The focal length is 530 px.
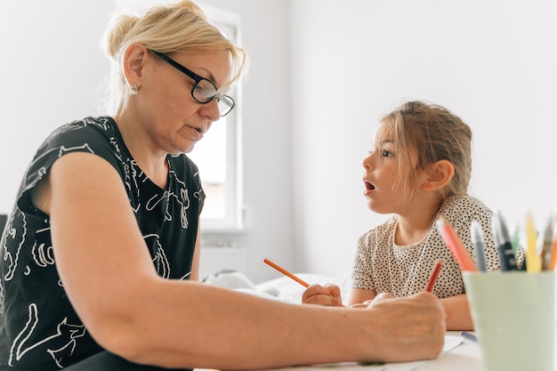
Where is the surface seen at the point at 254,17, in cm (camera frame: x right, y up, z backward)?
(-19, 130, -409)

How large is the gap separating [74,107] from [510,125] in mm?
2491

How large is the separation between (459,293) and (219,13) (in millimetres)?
3288

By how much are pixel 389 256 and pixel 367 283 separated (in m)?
0.09

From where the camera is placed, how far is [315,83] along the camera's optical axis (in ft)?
12.8

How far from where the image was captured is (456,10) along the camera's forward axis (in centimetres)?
257

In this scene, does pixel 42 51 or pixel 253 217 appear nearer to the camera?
pixel 42 51

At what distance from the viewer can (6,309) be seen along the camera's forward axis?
82 centimetres

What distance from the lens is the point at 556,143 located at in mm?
2010

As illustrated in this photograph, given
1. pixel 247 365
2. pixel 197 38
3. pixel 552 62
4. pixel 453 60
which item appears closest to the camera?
pixel 247 365

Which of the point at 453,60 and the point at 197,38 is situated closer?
the point at 197,38

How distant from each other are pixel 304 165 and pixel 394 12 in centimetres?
136

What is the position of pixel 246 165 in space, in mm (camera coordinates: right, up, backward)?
(-241, 152, -3924)

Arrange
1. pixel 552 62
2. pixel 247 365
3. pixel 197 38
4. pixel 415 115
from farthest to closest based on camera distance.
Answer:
pixel 552 62 → pixel 415 115 → pixel 197 38 → pixel 247 365

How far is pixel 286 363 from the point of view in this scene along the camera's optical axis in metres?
0.56

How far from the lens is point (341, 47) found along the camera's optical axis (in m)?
3.56

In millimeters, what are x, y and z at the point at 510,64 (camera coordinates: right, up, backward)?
(985, 514, -2250)

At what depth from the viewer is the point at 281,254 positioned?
4020mm

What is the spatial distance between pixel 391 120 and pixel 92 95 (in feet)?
8.22

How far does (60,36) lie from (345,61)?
5.95 feet

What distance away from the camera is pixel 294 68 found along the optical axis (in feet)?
13.8

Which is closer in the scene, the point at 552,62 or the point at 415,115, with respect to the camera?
the point at 415,115

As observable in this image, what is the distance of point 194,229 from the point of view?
1111mm
